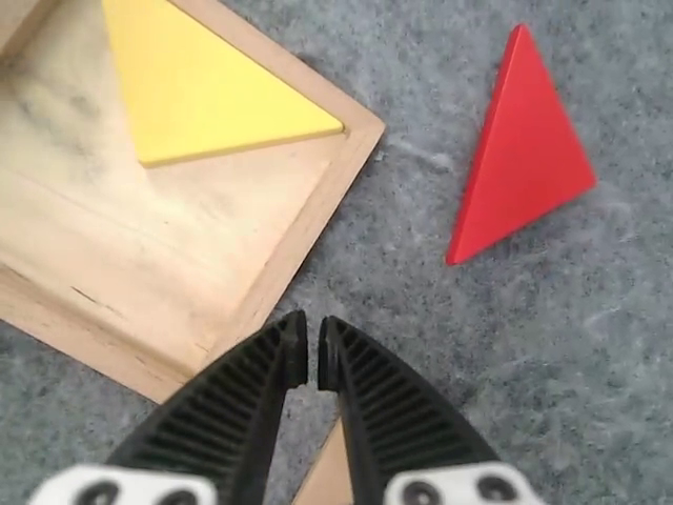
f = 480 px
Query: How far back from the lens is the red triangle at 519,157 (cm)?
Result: 18.2 centimeters.
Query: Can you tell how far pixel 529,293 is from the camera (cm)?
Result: 19.0 centimeters.
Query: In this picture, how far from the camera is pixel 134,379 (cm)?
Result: 15.8 centimeters.
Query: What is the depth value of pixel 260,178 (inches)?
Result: 6.6 inches.
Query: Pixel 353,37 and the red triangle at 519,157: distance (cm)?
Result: 7.7 centimeters.
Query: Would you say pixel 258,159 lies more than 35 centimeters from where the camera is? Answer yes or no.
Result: No.
